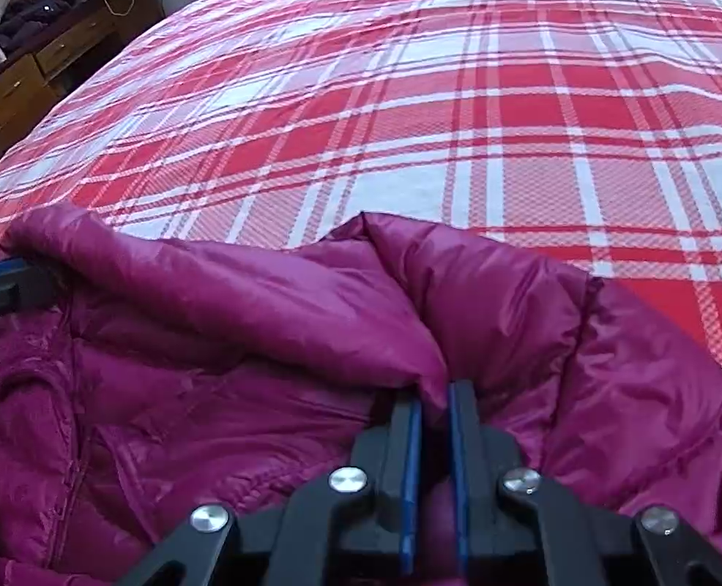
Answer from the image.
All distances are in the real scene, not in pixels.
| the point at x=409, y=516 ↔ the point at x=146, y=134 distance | 38.5 centimetres |
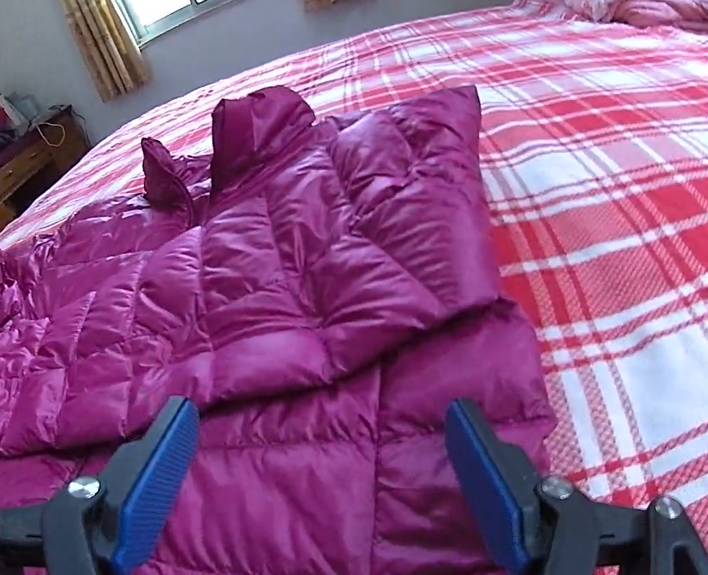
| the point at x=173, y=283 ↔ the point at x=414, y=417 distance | 15.9 centimetres |
